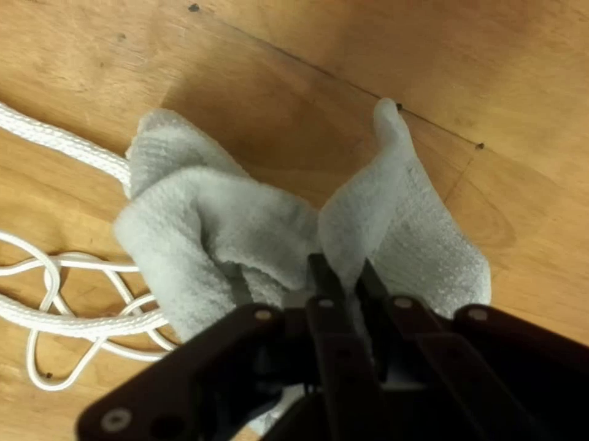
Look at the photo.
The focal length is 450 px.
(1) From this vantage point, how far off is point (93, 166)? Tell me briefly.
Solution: About 11.6 inches from the camera.
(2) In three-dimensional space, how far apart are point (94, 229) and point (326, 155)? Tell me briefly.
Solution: My estimate is 6.8 inches.
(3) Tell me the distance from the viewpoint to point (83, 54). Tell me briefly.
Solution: Roughly 10.5 inches from the viewpoint.
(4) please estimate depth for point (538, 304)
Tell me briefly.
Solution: The camera is 15.4 inches from point (538, 304).
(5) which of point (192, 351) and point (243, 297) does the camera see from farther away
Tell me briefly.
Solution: I think point (243, 297).
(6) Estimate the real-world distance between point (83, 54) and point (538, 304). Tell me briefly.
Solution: I get 15.4 inches.
